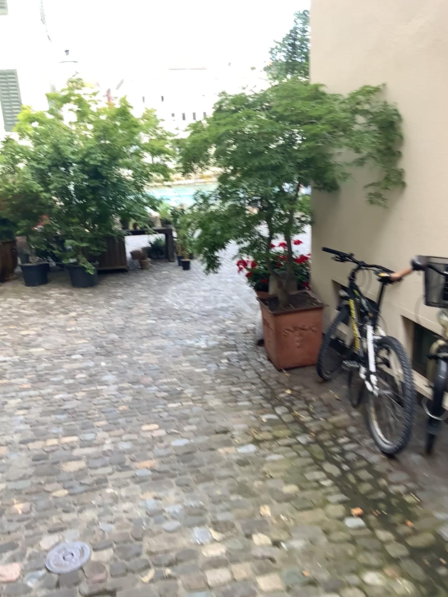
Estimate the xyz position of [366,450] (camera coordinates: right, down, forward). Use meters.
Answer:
(0.83, 0.92, 2.88)

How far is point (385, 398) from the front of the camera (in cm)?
291

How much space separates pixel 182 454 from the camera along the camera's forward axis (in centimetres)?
294

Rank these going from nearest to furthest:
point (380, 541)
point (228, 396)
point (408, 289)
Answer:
point (380, 541)
point (408, 289)
point (228, 396)

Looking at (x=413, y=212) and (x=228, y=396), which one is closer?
(x=413, y=212)

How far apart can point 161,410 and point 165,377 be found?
2.15ft

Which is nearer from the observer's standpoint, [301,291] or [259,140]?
[259,140]

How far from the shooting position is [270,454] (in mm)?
2906

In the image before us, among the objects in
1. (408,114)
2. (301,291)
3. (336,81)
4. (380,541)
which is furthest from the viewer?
(301,291)

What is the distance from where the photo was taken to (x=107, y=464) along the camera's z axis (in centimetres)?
287

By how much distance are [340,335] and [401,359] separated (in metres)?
1.08

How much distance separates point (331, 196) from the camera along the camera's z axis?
14.4 feet

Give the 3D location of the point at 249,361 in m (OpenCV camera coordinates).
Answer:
(0.24, 0.64, 4.55)

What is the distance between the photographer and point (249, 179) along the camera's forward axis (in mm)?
3623

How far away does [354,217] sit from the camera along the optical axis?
13.0ft

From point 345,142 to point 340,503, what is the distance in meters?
2.17

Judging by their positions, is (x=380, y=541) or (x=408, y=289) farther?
(x=408, y=289)

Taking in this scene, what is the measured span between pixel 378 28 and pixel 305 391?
2.60 m

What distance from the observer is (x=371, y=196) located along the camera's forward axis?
3.51 metres

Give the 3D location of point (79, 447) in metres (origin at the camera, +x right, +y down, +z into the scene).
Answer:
(-0.89, 0.96, 3.06)

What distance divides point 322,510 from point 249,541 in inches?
16.2

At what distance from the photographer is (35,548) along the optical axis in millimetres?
2184

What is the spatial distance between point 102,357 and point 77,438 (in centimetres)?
164
